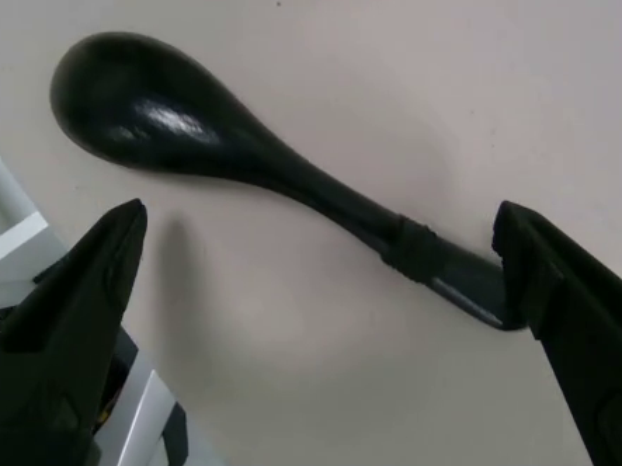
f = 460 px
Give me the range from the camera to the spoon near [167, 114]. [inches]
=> 4.6 inches
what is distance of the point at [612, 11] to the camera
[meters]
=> 0.164 meters
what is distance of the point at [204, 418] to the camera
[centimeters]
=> 13.9 centimeters
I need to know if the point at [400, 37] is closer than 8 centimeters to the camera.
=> No
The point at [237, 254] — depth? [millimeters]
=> 142 millimeters
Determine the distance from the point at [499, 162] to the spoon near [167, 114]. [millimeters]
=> 108 millimeters
